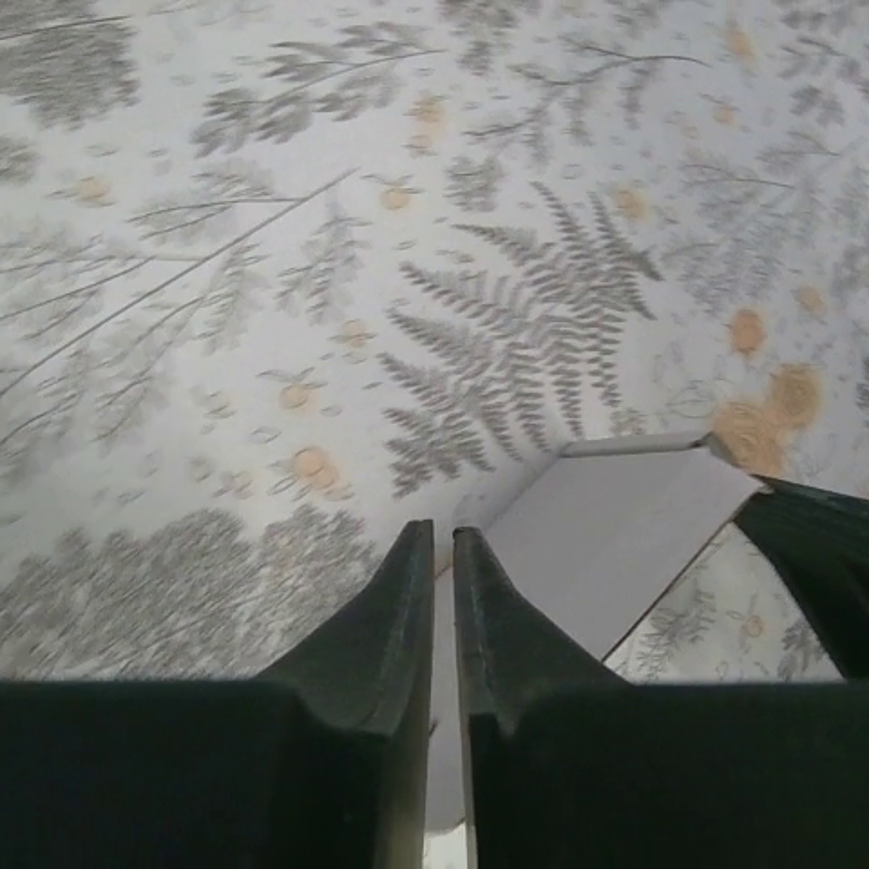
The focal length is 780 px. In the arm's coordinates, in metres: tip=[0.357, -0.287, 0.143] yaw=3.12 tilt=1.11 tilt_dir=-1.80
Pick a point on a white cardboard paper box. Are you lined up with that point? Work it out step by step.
White cardboard paper box: at (607, 525)
Going straight down, the gripper lands at: (301, 563)
Offset right in the image ~ 0.082 m
Offset up in the image ~ 0.012 m
Image right, in the arm's axes = (cos(yaw), sin(yaw)) = (cos(3.12), sin(3.12)) = (-1.000, 0.022)
Image up, in the arm's axes = (-sin(yaw), cos(yaw)) = (-0.022, -1.000)
Move = offset right * image right + offset up * image up = 0.082 * (-1.000, 0.022) + 0.012 * (-0.022, -1.000) = (-0.082, -0.010) m
New position = tip + move = (0.357, -0.287) + (-0.082, -0.010) = (0.275, -0.297) m
Distance to move = sqrt((-0.082)**2 + (-0.010)**2) = 0.083 m
Lined up (within 0.02 m)? 0.083 >= 0.02, so no
